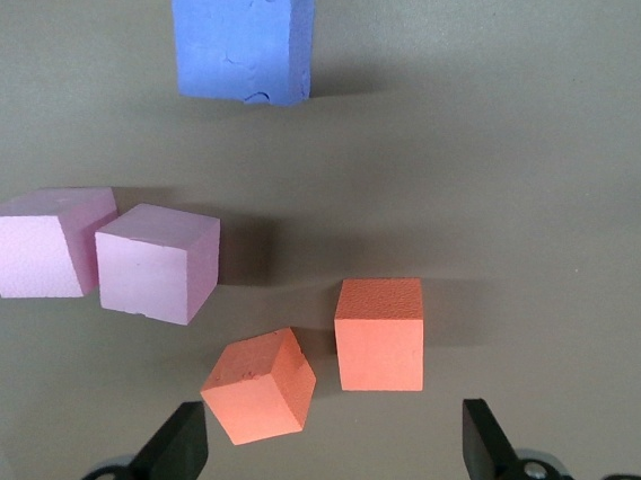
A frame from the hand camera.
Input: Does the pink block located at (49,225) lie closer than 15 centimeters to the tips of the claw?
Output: No.
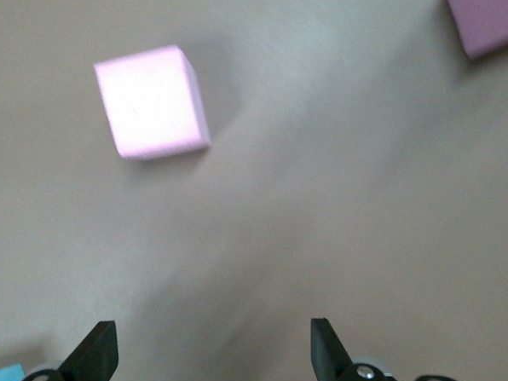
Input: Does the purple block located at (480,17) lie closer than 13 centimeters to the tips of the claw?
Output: No.
